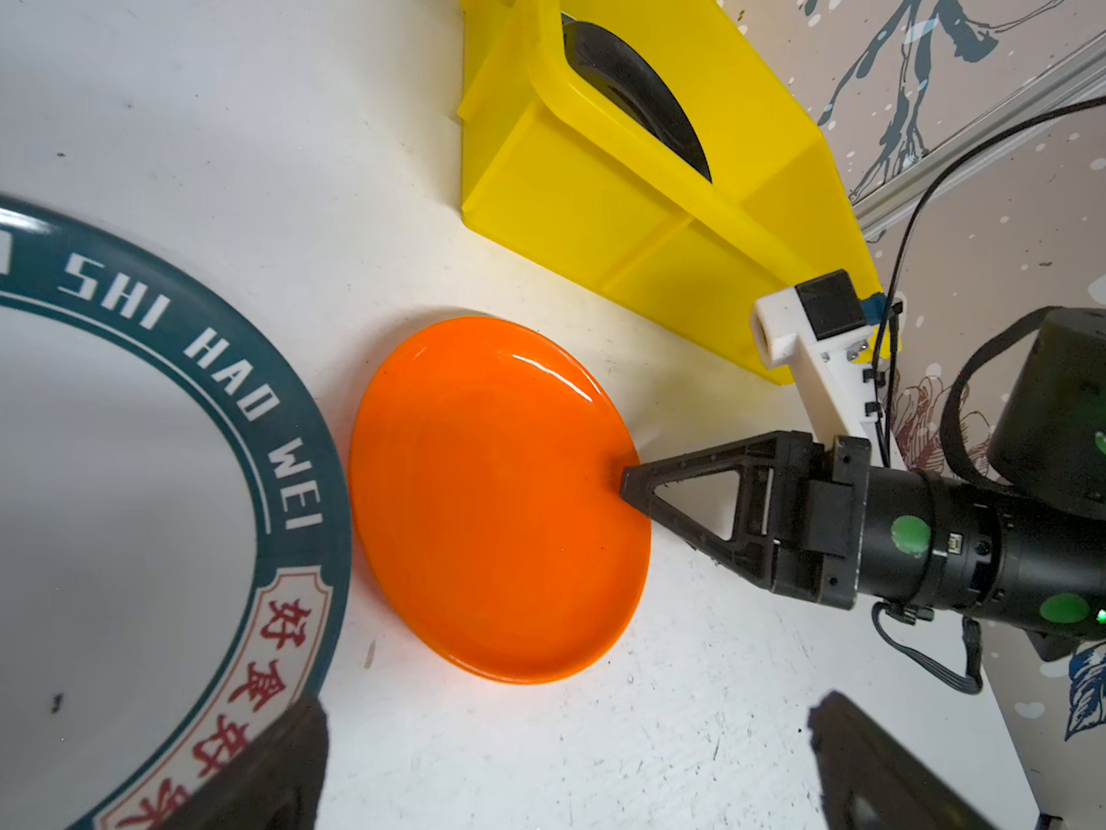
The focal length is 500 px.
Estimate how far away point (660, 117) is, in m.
0.381
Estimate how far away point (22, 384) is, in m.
0.135
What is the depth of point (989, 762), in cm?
47.7
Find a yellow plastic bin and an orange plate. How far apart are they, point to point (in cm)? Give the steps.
Yellow plastic bin: at (578, 192), depth ≈ 24.8 cm
Orange plate: at (504, 540), depth ≈ 21.5 cm
Difference across the image ≈ 15.9 cm
Depth difference = 24.8 - 21.5 = 3.3 cm
Distance = sqrt(difference across the image^2 + depth difference^2) = sqrt(15.9^2 + 3.3^2) = 16.2 cm
